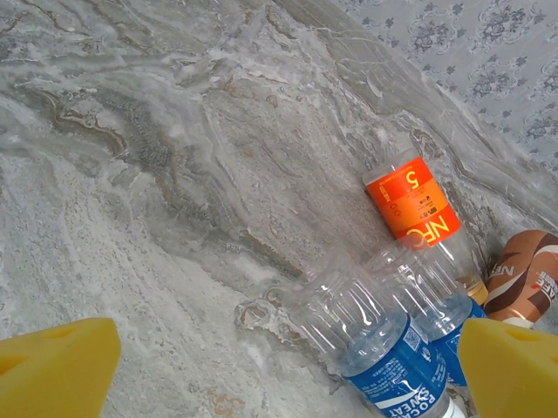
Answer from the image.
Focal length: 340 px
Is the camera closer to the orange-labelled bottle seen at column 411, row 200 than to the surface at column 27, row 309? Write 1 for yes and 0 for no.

0

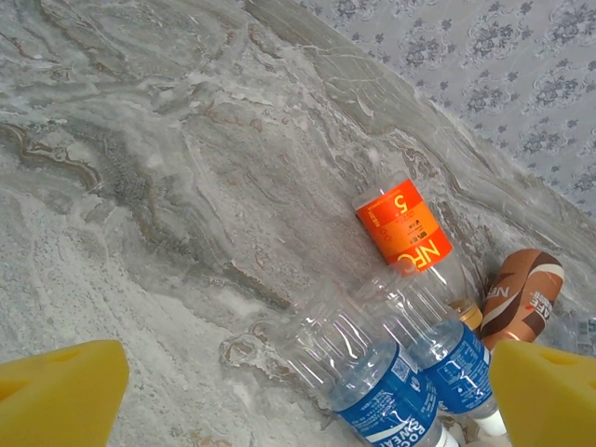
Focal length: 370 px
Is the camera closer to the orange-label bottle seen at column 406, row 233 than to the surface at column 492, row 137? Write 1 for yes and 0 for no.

1

